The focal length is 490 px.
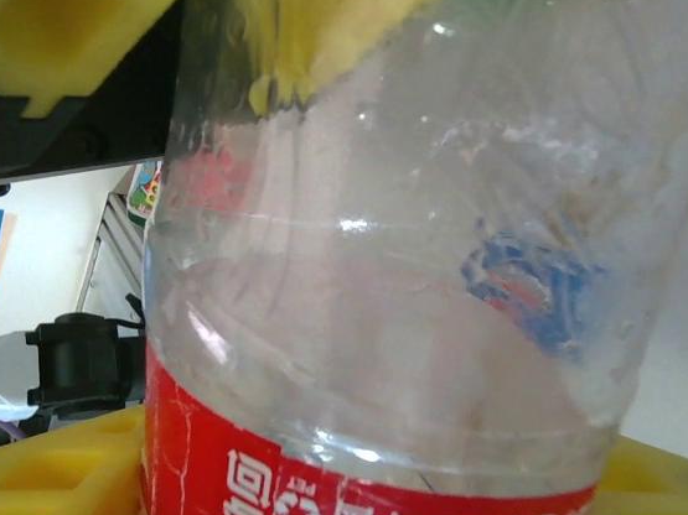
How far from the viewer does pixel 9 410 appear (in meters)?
0.36

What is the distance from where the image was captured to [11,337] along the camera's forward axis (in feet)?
1.23

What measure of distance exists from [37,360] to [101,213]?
0.36 metres

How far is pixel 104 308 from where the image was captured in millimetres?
672

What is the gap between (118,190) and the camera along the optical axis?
2.227 feet

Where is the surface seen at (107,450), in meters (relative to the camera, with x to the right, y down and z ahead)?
(-0.035, 0.028, 0.070)

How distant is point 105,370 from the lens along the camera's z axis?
1.344ft

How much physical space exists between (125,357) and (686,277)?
16.98 inches

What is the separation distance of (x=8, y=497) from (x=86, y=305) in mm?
756

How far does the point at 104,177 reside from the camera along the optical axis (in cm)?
66.4

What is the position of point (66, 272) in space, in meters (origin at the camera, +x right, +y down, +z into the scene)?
(-0.410, 0.023, 0.697)

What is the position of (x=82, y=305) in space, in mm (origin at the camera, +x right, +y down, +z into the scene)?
(-402, 74, 728)

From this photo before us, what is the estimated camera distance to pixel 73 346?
398 mm

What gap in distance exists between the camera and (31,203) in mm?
616

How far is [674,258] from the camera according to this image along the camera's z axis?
0.21 m
